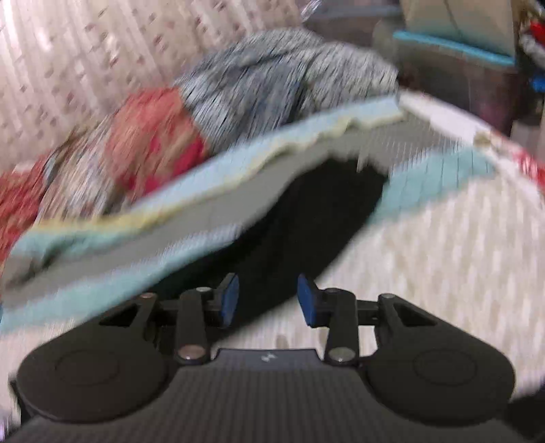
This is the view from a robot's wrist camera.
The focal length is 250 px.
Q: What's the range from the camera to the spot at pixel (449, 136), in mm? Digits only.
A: 361
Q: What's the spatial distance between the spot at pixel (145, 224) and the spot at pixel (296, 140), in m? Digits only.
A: 0.368
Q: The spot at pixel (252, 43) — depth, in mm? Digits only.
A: 669
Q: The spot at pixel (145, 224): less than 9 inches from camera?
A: No
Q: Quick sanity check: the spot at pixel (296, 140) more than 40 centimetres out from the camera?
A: Yes
